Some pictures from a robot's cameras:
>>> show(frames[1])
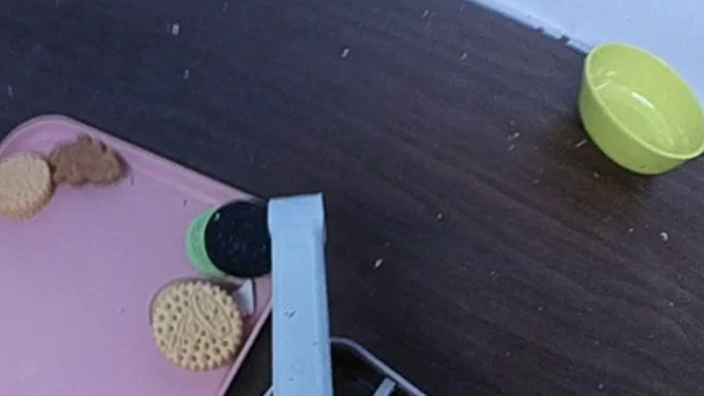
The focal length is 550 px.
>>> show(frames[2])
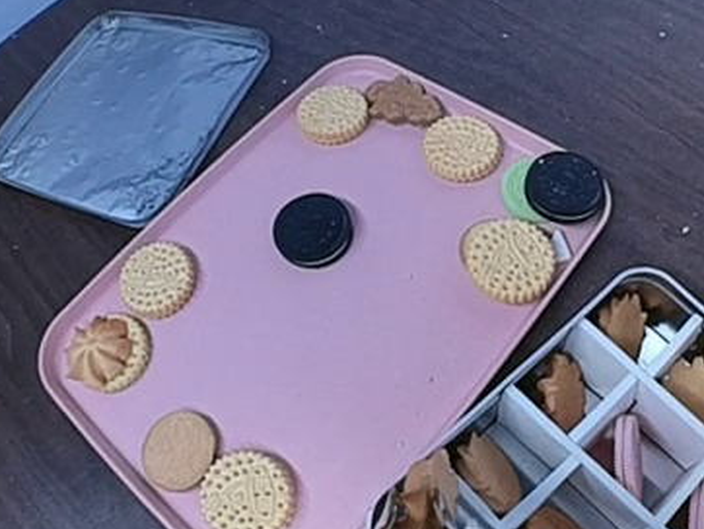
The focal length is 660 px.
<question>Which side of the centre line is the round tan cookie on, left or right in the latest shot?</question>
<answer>right</answer>
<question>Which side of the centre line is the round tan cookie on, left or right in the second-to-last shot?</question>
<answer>left</answer>
